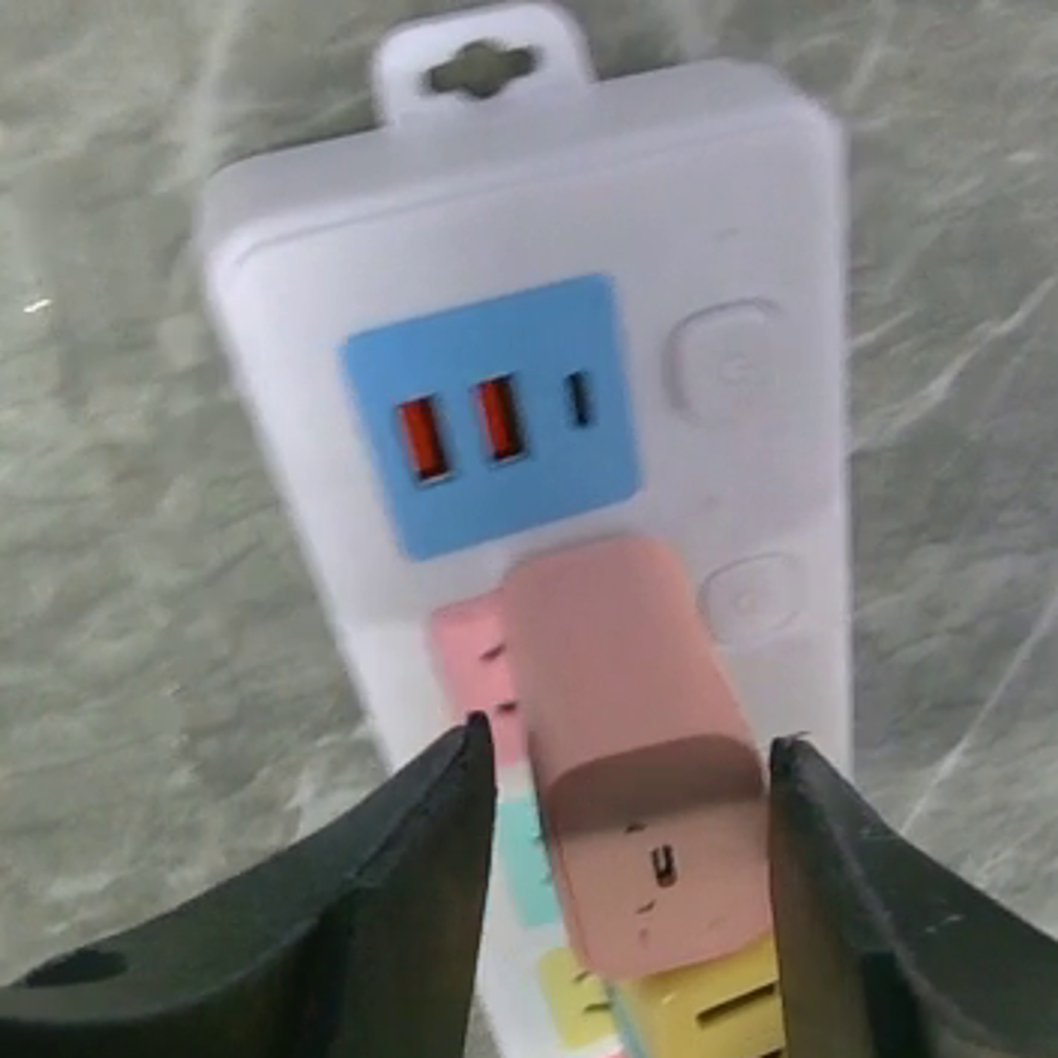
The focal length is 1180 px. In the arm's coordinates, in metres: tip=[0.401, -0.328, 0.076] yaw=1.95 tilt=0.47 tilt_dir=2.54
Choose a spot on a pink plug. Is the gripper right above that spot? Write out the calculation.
Pink plug: at (645, 762)
Going straight down, the gripper lands at: (632, 758)
Gap right in the picture ≈ -0.001 m
Gap up in the picture ≈ 0.008 m
Picture right, in the arm's axes = (cos(yaw), sin(yaw)) = (cos(1.95), sin(1.95)) = (-0.370, 0.929)
Picture up, in the arm's axes = (-sin(yaw), cos(yaw)) = (-0.929, -0.370)
Move = gap right · picture right + gap up · picture up = -0.001 · (-0.370, 0.929) + 0.008 · (-0.929, -0.370) = (-0.007, -0.004) m
New position = tip + move = (0.401, -0.328) + (-0.007, -0.004) = (0.394, -0.332) m
Distance to move = √((-0.007)² + (-0.004)²) = 0.008 m
Lined up (within 0.02 m)? 0.008 < 0.02, so yes
